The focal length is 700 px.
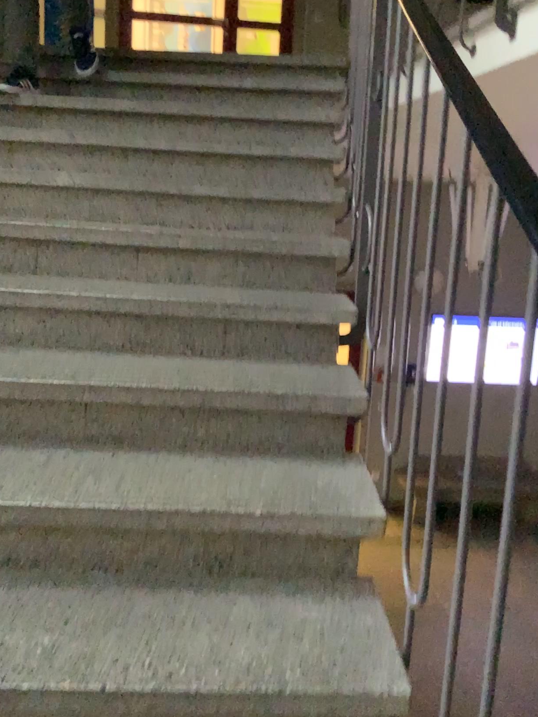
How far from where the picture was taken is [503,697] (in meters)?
0.80

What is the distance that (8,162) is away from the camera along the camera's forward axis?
2.60 meters

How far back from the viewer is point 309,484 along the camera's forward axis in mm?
1510

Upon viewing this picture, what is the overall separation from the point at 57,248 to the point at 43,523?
43.1 inches

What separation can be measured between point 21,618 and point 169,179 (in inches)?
67.0

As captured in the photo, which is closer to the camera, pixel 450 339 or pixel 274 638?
pixel 450 339

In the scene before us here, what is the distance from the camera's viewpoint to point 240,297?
74.5 inches

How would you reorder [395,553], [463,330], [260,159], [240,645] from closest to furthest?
1. [463,330]
2. [240,645]
3. [395,553]
4. [260,159]

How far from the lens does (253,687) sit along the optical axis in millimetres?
1094

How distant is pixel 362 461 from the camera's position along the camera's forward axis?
5.36 ft

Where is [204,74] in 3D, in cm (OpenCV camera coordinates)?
(-30, -134, 325)

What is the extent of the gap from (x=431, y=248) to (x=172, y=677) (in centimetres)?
80

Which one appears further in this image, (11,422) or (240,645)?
(11,422)

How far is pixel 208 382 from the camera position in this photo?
1.73m

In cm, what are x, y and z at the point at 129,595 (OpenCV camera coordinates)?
(-26, 45, 132)

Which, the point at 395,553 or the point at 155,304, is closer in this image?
the point at 395,553

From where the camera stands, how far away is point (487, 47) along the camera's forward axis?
2.48 metres

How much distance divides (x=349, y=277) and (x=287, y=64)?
190cm

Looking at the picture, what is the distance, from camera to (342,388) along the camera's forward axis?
1.75 m

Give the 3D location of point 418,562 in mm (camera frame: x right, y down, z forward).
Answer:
(245, 336, 1152)

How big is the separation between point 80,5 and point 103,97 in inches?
14.8

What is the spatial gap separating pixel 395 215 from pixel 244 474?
0.65m

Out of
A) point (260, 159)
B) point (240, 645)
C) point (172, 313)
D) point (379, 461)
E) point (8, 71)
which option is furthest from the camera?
point (8, 71)
